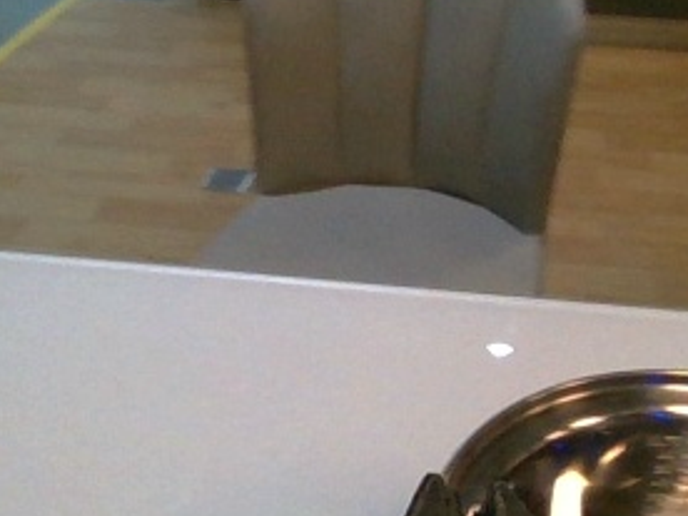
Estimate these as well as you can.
Work out how far the surface at (497,277) is from the camera's viewpoint. A rough figure will do. About 1.3 metres
Work out how far the surface at (494,140) is from the camera's viewpoint. A rough figure will do. About 1.4 metres
Work out how far the surface at (307,203) is from the camera's viewpoint. A rough figure will do. About 1.5 metres
Work out how far the surface at (569,83) is from the camera's viewpoint. A rough figure will do. About 1.3 metres
